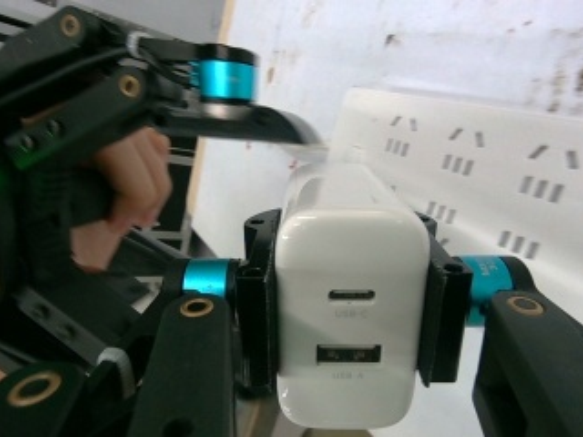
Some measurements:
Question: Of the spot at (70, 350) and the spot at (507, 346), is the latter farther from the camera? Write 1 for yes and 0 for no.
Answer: 0

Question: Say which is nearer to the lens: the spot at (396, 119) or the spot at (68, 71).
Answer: spot at (68, 71)

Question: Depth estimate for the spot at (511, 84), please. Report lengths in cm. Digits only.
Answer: 20.4

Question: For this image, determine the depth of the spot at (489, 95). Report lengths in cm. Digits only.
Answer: 21.4

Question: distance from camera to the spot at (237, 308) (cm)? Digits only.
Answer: 7.9

